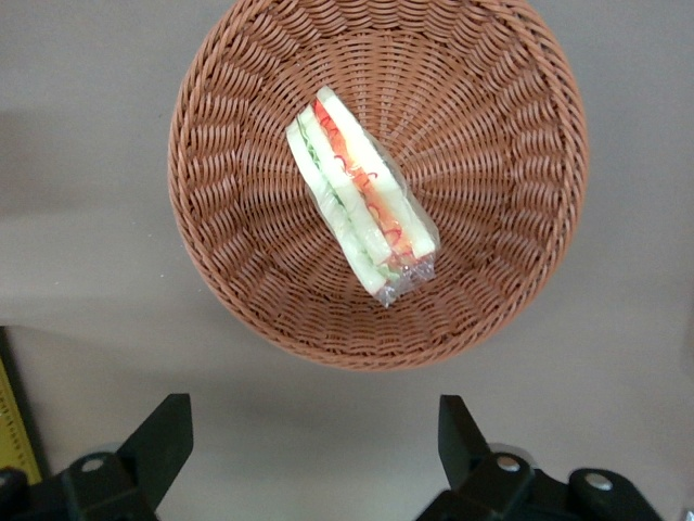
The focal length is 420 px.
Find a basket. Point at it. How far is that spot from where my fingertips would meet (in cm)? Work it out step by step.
Where the fingertips would meet: at (318, 401), depth ≈ 16.3 cm
Basket: at (260, 304), depth ≈ 34.1 cm
Forward = object depth - fingertip depth = 34.1 - 16.3 = 17.8 cm
Right of the fingertips ≈ -6.0 cm
Down from the fingertips ≈ -2.1 cm
Distance = sqrt(forward^2 + right^2 + down^2) = sqrt(17.8^2 + (-6.0)^2 + (-2.1)^2) = 18.9 cm
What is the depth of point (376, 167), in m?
0.25
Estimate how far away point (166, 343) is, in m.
0.41
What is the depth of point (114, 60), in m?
0.33
